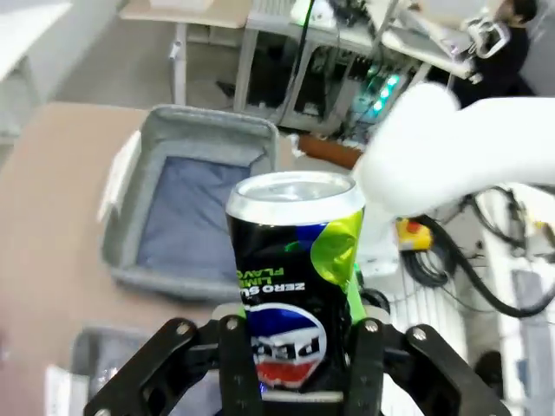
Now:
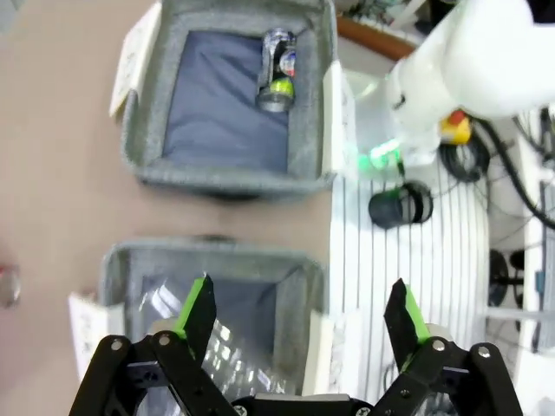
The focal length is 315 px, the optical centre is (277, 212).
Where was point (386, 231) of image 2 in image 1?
hidden
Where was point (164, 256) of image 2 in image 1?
[129, 345]
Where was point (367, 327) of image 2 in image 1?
out of view
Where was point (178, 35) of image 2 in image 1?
[157, 159]
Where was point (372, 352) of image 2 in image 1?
out of view
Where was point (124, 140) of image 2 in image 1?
[101, 243]
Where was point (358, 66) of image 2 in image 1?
hidden
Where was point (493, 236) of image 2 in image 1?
[469, 334]
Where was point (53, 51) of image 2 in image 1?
[56, 159]
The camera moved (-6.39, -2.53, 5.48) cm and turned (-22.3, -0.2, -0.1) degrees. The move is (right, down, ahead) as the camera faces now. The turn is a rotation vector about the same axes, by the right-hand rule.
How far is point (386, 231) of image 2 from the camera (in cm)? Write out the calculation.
Same point in image 1: hidden, so can't triangulate
Estimated depth ≈ 59.7 cm
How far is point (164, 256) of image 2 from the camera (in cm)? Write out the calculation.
Same point in image 1: (129, 345)
Lens distortion: too large to triangulate
Estimated depth ≈ 34.5 cm
